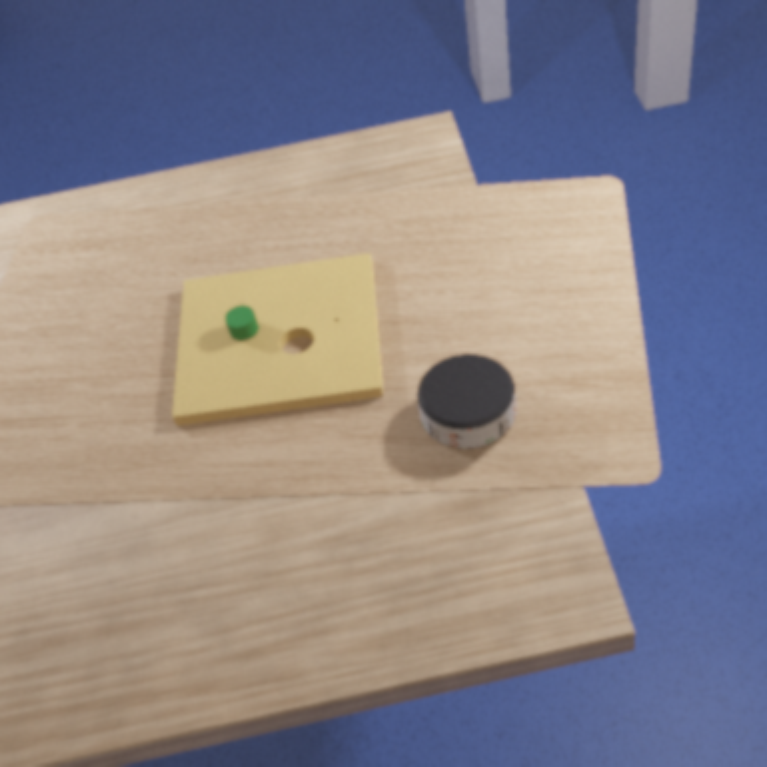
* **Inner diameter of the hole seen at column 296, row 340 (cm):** 3.4 centimetres
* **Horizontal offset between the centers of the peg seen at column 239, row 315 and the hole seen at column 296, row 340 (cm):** 5.6 centimetres
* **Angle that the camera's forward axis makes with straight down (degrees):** 41°
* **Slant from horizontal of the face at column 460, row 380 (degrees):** 0°
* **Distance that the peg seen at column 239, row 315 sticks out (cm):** 2.0 centimetres
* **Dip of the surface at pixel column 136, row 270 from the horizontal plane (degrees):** 0°
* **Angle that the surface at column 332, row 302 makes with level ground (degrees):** 0°
